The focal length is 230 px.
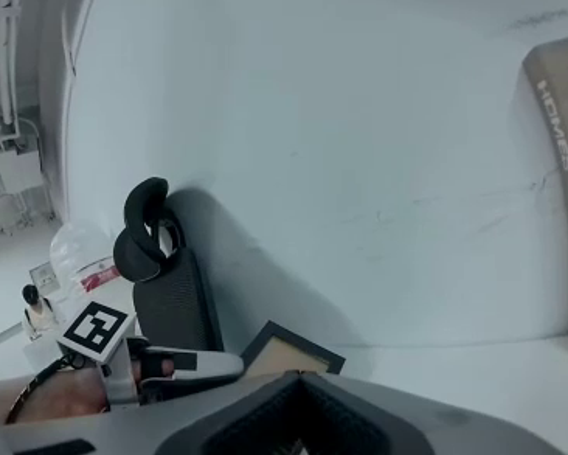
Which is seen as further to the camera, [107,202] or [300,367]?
[107,202]

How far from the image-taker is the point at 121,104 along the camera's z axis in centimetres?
58.0

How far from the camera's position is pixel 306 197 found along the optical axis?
0.995 feet

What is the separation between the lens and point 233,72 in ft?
1.047

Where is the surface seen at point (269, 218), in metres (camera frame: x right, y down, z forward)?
(-0.022, -0.014, 0.354)

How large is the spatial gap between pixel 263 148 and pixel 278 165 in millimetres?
35

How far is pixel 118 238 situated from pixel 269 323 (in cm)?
52.2

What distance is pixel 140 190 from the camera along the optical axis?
0.375 metres

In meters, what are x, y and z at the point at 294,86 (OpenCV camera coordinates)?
(0.010, -0.173, 0.270)

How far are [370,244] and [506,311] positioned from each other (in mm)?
172

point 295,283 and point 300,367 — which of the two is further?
point 295,283

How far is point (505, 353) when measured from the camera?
0.180 m

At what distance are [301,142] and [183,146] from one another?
269 millimetres

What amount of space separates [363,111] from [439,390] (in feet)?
1.236

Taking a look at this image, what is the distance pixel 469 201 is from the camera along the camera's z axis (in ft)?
0.611

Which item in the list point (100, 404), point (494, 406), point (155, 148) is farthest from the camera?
point (155, 148)

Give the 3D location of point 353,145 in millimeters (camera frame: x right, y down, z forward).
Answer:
(74, -91, 248)

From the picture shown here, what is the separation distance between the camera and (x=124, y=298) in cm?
92.3

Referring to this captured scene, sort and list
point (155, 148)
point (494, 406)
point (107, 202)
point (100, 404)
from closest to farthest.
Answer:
point (100, 404) → point (494, 406) → point (155, 148) → point (107, 202)

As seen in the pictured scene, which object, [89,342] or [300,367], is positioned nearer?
[89,342]

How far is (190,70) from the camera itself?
1.225 feet

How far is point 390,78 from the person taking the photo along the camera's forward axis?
0.203 meters

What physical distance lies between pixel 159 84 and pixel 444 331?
2.172 feet
